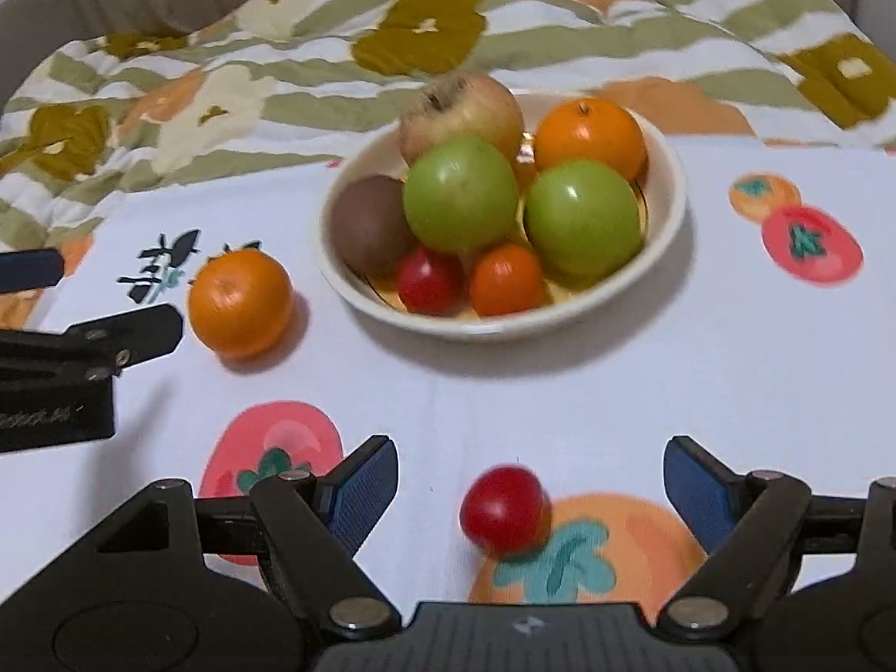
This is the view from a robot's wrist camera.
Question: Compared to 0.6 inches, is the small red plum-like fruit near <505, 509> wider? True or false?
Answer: True.

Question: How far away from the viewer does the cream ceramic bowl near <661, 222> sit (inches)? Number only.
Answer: 11.0

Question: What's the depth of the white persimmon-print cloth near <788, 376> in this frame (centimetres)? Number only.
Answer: 24.3

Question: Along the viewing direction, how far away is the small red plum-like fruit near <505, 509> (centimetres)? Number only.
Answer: 19.7

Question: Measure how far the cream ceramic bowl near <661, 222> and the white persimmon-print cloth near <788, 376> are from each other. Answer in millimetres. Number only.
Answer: 98

